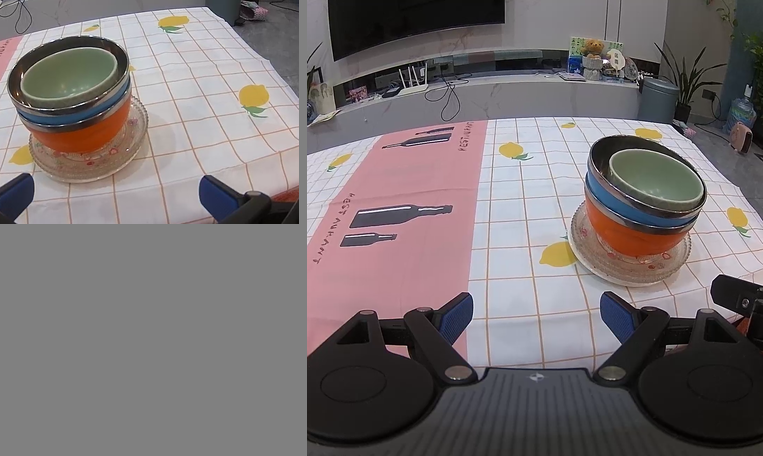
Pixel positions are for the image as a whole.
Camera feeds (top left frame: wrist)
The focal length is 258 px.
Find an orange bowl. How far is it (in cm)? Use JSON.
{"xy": [86, 134], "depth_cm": 24.0}
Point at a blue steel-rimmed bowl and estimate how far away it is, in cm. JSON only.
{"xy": [52, 120], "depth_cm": 22.0}
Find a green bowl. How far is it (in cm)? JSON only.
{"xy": [70, 80], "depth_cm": 27.2}
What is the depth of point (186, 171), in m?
0.278
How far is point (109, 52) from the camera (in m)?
0.264
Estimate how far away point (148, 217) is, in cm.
24.2
